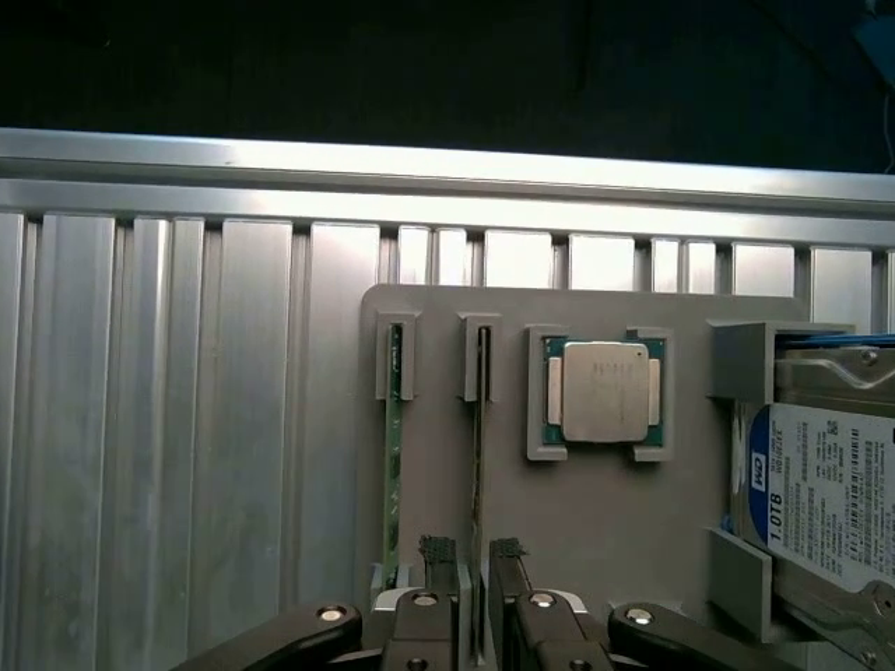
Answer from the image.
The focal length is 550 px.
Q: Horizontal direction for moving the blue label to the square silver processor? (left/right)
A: Left
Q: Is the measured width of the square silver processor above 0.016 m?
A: Yes
